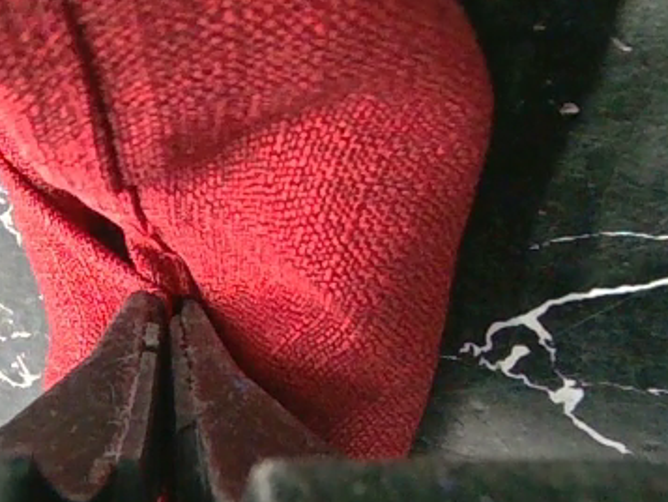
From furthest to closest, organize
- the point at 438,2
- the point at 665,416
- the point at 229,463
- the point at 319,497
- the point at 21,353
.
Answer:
the point at 21,353 > the point at 665,416 > the point at 438,2 > the point at 229,463 > the point at 319,497

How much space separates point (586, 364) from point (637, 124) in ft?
0.112

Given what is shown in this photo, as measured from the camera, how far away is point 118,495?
6.1 centimetres

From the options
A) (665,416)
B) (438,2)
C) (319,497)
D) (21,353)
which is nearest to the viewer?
(319,497)

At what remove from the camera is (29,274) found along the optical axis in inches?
7.35

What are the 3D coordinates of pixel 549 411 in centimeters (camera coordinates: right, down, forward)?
(3.0, 2.3, 12.5)

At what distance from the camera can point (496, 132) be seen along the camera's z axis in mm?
112

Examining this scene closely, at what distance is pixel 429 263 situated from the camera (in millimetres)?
110

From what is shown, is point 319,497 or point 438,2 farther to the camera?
point 438,2

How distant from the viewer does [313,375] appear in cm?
11.8

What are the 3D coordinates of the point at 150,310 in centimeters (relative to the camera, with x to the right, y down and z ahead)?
(-3.0, 1.0, 12.8)

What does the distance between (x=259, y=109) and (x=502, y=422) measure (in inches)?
2.47

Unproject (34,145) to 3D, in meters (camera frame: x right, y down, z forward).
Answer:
(-0.040, -0.014, 0.102)

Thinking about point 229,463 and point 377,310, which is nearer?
point 229,463

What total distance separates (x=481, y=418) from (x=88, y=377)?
0.063m

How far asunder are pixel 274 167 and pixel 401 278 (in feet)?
0.072

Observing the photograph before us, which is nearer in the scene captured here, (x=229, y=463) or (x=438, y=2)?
(x=229, y=463)

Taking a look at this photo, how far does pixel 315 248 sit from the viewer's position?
107mm

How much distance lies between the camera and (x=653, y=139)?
0.335 ft

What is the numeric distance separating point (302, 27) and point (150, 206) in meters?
0.036

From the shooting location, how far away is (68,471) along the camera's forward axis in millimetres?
70

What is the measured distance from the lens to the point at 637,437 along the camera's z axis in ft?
0.391

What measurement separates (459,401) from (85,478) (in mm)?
77
